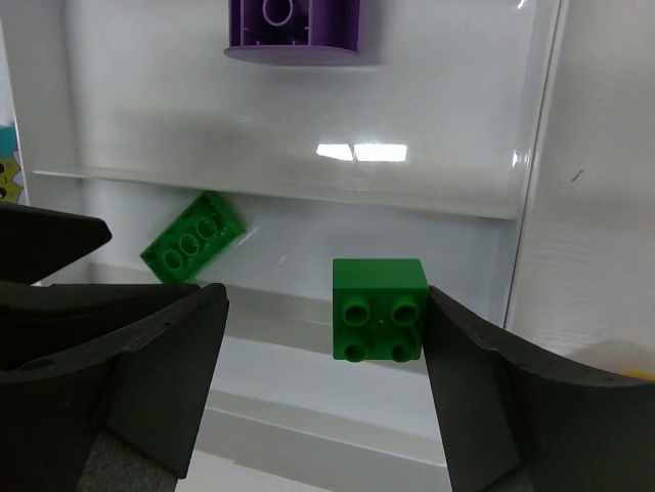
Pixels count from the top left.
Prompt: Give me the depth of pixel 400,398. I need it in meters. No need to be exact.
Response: 0.23 meters

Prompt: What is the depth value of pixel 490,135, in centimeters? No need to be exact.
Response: 19 centimeters

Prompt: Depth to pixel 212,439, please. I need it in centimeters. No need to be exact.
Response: 25 centimeters

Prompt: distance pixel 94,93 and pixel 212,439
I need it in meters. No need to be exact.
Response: 0.22 meters

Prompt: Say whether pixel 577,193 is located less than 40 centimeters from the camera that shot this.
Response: yep

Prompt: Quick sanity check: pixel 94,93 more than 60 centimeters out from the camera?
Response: nope

